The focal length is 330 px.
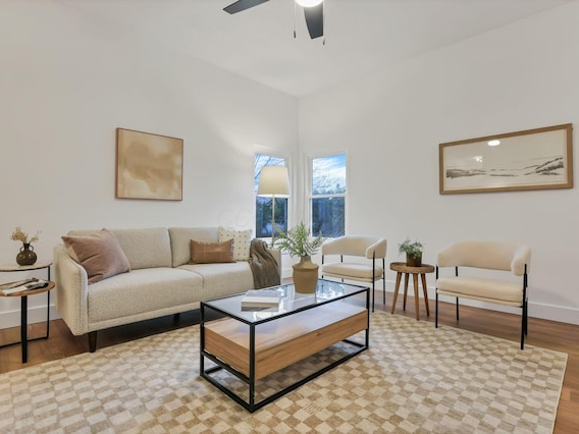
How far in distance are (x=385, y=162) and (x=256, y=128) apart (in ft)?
6.46

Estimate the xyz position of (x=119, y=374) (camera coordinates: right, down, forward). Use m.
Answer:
(-1.07, 0.99, 2.04)

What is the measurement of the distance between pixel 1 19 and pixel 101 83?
2.84ft

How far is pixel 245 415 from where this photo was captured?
1646 millimetres

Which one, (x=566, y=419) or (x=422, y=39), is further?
(x=422, y=39)

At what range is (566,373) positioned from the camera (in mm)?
2174

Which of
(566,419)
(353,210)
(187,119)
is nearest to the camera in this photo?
(566,419)

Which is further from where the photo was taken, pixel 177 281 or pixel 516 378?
pixel 177 281

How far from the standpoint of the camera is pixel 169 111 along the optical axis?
3964mm

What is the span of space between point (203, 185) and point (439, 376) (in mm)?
3356

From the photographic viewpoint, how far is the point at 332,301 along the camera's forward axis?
2.30 m

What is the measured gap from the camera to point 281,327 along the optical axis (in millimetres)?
2165

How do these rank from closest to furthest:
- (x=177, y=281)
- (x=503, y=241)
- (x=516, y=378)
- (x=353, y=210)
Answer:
(x=516, y=378), (x=177, y=281), (x=503, y=241), (x=353, y=210)

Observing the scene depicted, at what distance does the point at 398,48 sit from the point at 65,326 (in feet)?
15.2

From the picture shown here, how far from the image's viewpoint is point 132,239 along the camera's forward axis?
3.20 meters

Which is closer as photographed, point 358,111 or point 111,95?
point 111,95

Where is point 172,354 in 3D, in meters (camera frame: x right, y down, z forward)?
(-0.85, 1.00, 2.36)

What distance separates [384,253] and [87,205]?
3.22 m

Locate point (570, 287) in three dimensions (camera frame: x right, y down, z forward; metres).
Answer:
(2.71, 0.68, 3.24)

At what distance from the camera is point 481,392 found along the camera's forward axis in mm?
1897

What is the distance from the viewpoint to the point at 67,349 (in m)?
2.42

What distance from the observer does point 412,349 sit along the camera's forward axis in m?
2.50

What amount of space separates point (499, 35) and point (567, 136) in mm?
1306
